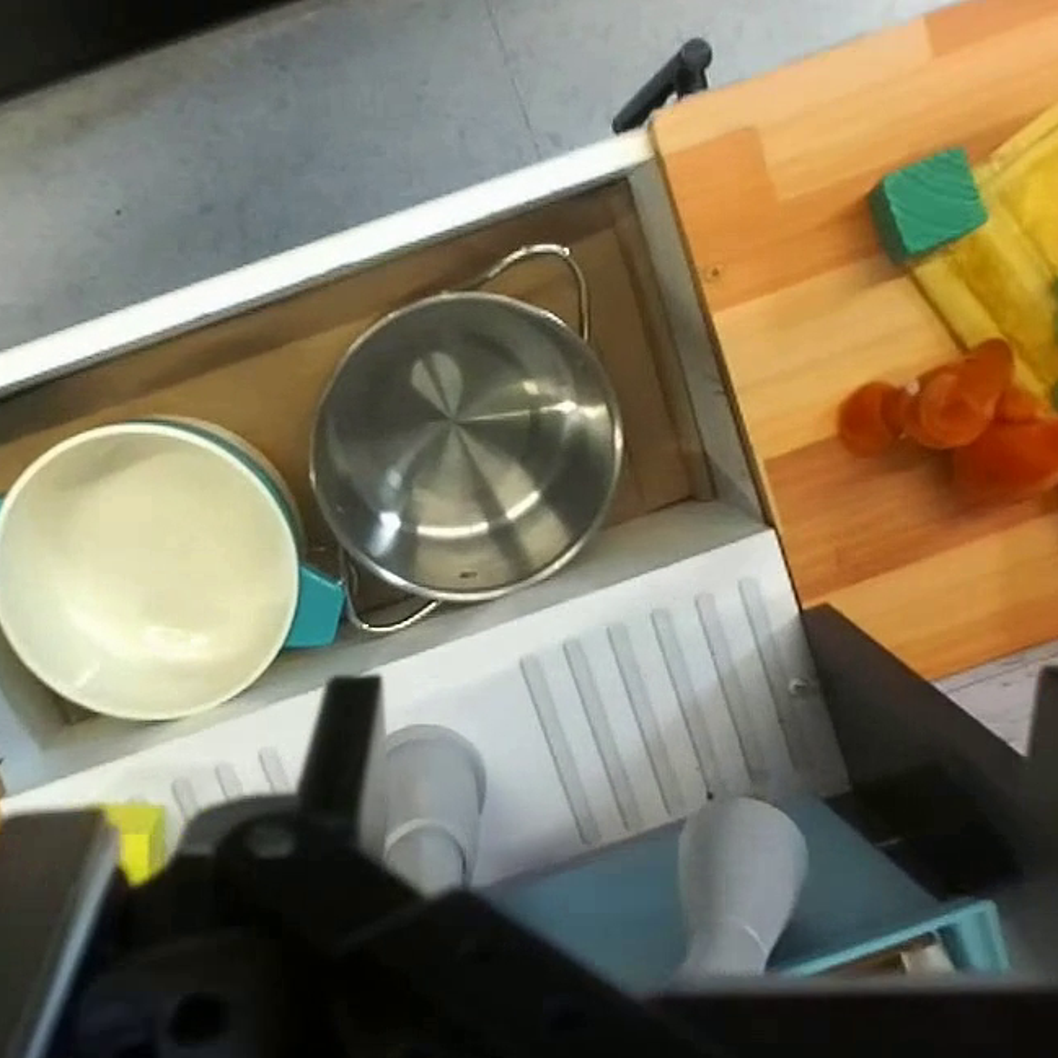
<question>To reach the green block at <926, 206> in this image, which way should the orange plush toy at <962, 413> go vertically?</question>
<answer>up</answer>
<question>Is the green block at <926, 206> under 9 cm wide? Reply YES or NO.</question>
<answer>YES</answer>
<question>Keeping the camera still, which direction would the green block at <926, 206> have to move to be centred left-to-right in the image? Answer left or right.</question>
<answer>left</answer>
<question>Must the orange plush toy go left or right to be in the horizontal centre of the picture?</question>
<answer>left</answer>
